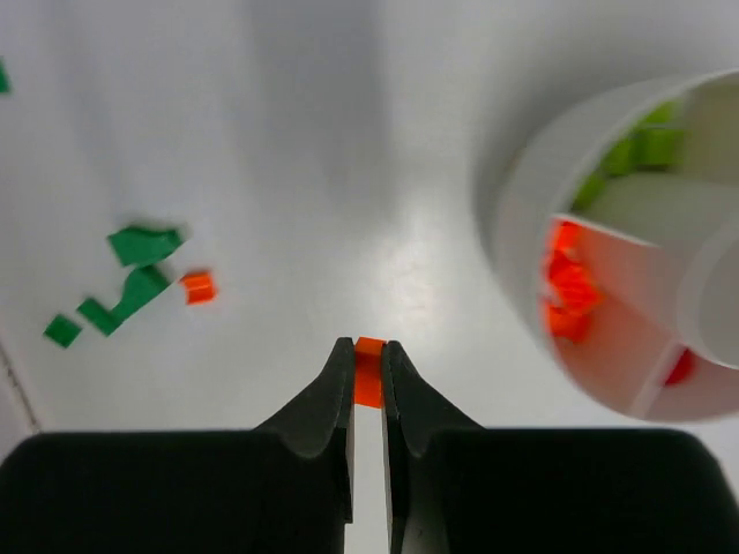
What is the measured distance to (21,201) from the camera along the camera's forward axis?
0.820 feet

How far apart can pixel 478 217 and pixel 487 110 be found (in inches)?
2.29

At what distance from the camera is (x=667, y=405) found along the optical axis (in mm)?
214

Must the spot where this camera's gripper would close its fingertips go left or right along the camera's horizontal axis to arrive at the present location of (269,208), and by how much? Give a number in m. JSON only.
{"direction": "left", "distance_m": 0.058}

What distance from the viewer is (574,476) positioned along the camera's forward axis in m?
0.032

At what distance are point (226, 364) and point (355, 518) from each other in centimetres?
15.5

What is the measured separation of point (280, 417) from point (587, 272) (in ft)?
0.622

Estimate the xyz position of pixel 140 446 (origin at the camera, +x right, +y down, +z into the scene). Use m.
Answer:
(-0.017, 0.012, 0.033)

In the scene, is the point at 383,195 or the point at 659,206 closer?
the point at 659,206

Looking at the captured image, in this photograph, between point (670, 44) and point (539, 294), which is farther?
point (670, 44)

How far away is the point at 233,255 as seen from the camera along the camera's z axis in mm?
265

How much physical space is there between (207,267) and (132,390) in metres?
0.103

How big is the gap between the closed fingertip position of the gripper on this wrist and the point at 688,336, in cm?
11.5

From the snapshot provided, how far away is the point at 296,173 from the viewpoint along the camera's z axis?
250mm

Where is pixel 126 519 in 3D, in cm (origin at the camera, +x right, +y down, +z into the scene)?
(-1.7, 1.6, 3.0)

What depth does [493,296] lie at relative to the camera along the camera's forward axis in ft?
0.913

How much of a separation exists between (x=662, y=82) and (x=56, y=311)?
335 millimetres

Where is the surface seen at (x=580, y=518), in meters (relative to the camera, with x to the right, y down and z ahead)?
(0.013, 0.016, 0.030)

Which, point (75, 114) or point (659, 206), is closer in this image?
point (659, 206)

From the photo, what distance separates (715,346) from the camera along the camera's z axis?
0.532ft

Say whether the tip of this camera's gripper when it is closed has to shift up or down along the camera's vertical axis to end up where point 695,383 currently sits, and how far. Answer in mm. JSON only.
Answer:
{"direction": "down", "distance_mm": 29}

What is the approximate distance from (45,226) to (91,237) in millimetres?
25

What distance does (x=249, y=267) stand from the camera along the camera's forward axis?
0.267 m

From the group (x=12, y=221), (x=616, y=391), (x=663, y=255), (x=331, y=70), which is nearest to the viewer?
(x=663, y=255)

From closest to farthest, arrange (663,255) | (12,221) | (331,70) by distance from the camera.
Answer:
(663,255)
(331,70)
(12,221)

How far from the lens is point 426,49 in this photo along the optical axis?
230 mm

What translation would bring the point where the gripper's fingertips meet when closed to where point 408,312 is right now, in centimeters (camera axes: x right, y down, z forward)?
(2.1, -0.3, 13.1)
